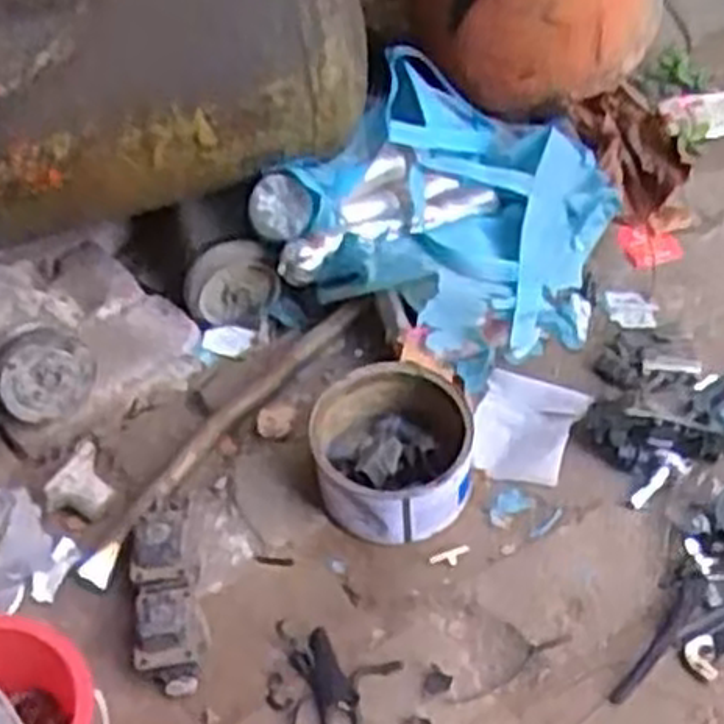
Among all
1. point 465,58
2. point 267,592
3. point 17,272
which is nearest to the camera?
point 267,592

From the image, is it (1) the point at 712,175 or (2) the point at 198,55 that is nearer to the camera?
(2) the point at 198,55

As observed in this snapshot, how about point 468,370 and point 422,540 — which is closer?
point 422,540

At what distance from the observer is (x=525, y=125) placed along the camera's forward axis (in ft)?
4.247

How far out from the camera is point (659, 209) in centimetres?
127.3

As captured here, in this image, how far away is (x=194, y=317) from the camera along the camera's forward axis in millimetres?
1217

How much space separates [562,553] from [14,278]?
60.7 centimetres

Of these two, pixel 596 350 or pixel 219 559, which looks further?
pixel 596 350

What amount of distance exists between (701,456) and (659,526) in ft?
0.266

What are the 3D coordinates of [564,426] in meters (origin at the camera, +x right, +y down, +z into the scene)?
(0.203, 0.067, 1.085)

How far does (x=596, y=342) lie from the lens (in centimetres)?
117.0

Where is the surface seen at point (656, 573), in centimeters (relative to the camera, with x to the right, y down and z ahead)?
(27.5, 19.8, 99.0)

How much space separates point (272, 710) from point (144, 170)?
1.706 feet

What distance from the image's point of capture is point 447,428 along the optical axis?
1036 millimetres

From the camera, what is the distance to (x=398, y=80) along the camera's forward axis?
4.023 feet

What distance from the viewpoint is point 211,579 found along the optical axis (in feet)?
3.351

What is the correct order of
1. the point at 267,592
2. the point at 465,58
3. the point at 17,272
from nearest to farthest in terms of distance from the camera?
the point at 267,592, the point at 17,272, the point at 465,58

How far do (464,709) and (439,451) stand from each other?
244 mm

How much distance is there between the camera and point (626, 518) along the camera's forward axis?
103.4 centimetres

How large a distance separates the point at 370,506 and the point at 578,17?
22.78 inches

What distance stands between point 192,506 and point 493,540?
0.290 m

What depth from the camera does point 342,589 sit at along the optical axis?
100.4 cm

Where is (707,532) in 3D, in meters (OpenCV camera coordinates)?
(0.322, 0.160, 0.989)
